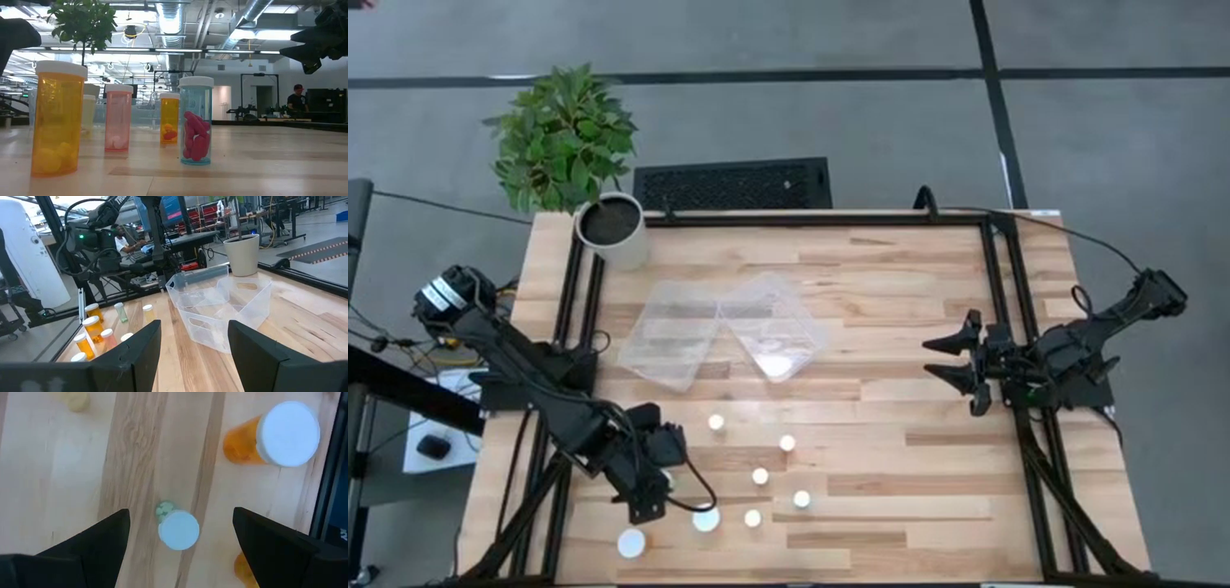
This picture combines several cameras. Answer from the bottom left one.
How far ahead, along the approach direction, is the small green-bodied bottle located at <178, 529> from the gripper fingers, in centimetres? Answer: 0.6 centimetres
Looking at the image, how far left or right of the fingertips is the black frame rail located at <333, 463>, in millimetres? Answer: Right by 177 millimetres
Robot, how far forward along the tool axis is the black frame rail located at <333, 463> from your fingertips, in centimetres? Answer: 10.8 centimetres
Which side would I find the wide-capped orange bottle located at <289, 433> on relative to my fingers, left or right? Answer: Right
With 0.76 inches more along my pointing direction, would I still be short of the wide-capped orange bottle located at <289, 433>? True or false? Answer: True
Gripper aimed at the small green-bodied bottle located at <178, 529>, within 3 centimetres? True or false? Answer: True
